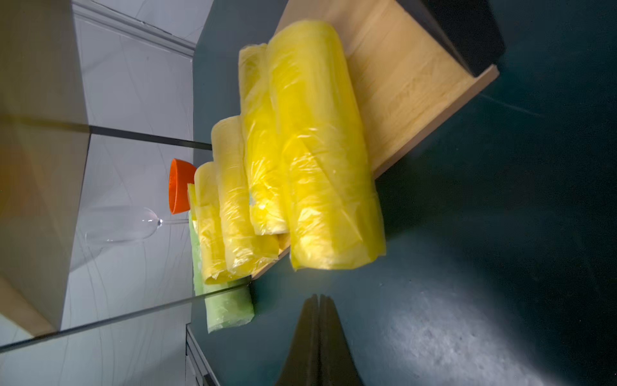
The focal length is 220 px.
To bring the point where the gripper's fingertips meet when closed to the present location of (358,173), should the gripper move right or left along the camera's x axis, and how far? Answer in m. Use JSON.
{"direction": "right", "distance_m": 0.023}

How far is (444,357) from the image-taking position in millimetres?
111

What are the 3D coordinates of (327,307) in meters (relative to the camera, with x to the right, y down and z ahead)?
(0.007, 0.046, 0.090)

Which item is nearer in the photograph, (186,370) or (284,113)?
(284,113)

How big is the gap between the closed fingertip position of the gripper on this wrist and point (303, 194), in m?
0.05

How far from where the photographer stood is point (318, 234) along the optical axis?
10.4 centimetres

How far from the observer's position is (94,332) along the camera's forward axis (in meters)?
0.49

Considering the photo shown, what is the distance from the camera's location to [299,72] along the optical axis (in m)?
0.13

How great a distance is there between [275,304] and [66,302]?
1.806ft

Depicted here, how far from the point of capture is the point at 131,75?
0.57 m

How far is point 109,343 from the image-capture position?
0.50m

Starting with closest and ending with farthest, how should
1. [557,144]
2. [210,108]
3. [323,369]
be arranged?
[323,369]
[557,144]
[210,108]

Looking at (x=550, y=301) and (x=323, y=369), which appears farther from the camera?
(x=550, y=301)

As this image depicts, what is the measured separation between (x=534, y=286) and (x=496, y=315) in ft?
0.07

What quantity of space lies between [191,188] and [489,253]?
297 mm

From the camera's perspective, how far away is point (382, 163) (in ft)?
0.44

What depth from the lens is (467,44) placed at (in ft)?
0.27

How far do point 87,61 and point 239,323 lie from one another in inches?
26.49

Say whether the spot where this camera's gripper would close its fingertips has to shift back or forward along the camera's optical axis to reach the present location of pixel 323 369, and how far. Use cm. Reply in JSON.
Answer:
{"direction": "back", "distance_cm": 3.1}

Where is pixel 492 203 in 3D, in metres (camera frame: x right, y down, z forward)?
(0.083, 0.006, 0.099)

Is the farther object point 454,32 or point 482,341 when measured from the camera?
point 482,341

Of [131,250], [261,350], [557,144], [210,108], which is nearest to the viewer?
[557,144]

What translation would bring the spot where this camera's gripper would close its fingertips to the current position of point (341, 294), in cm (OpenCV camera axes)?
(2.2, 2.4, 7.0)

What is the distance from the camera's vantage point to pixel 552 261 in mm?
85

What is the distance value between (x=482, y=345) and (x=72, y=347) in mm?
742

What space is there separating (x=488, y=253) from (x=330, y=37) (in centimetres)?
13.8

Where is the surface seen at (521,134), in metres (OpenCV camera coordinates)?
(0.090, -0.022, 0.093)
